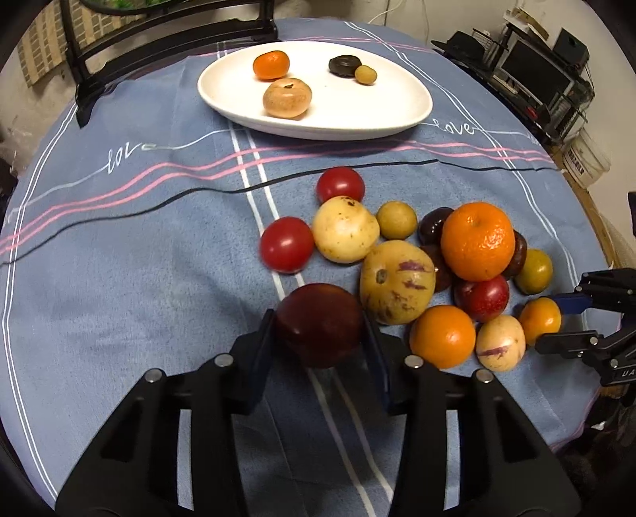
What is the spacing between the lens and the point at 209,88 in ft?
0.613

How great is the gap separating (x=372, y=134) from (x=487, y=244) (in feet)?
0.385

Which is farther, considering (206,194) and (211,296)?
(206,194)

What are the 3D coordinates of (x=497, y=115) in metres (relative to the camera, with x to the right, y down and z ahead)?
(0.311, -0.237, 0.285)

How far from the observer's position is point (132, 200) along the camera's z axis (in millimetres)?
148

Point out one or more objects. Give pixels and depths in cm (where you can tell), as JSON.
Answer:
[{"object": "blue tablecloth", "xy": [139, 279], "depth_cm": 12.4}, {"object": "dark red fruit", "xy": [319, 323], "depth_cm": 9.6}, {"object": "small orange-yellow fruit", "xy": [538, 320]}]

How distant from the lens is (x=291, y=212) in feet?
0.529

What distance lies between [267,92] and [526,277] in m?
0.262

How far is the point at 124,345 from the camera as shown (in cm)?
10.5

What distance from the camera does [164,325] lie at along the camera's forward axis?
11.5 centimetres

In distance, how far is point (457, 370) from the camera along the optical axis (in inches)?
4.88

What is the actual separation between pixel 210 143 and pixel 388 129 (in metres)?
0.145

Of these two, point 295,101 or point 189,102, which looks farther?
point 189,102

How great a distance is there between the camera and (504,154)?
23.4 centimetres

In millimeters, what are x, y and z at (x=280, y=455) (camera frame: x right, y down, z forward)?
(-19, 107, 94)

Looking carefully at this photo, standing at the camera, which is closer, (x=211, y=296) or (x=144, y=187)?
(x=211, y=296)

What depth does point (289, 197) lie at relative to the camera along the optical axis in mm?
166

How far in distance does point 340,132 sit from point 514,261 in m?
0.155
